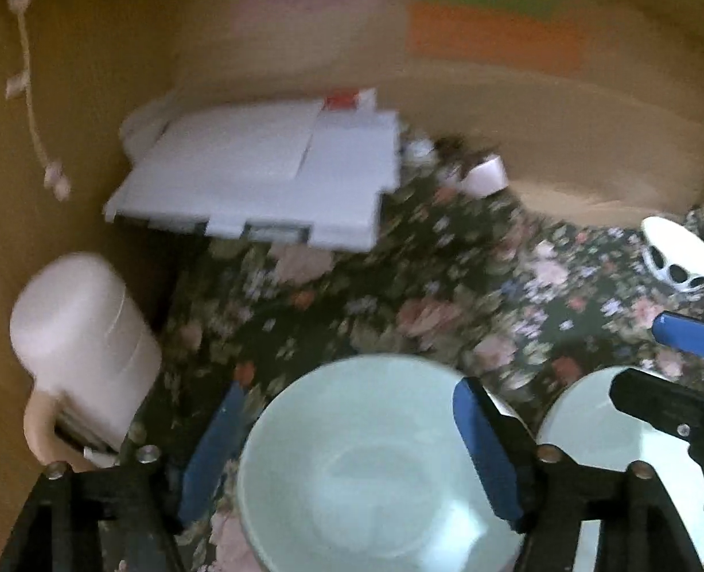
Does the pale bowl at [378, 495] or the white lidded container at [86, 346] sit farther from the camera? The pale bowl
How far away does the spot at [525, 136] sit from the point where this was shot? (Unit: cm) About 35.7 centimeters
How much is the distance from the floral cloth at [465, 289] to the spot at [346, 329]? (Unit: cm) About 12.4 centimeters
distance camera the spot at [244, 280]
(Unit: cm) About 29.3 centimeters
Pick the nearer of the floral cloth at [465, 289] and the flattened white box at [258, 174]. The flattened white box
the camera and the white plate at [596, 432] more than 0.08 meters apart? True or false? True
